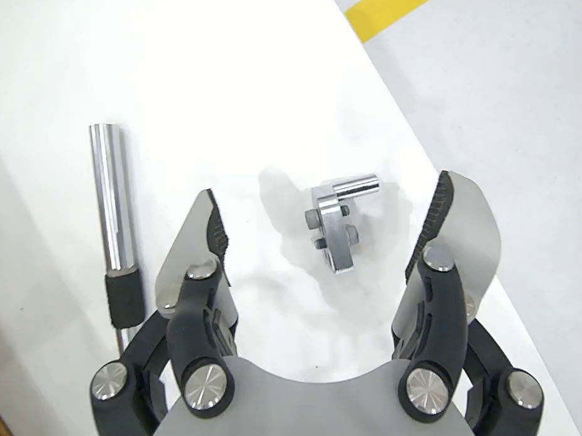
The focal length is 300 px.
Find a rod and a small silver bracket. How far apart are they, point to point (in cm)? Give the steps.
Rod: at (108, 200), depth: about 17.2 cm
Small silver bracket: at (334, 227), depth: about 14.1 cm
Difference across the image: about 12.9 cm
Depth difference = 17.2 - 14.1 = 3.1 cm
Straight-line distance = sqrt(difference across the image^2 + depth difference^2) = sqrt(12.9^2 + 3.1^2) = 13.3 cm
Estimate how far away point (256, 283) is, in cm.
17.5
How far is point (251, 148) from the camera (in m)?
0.171
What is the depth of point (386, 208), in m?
0.161
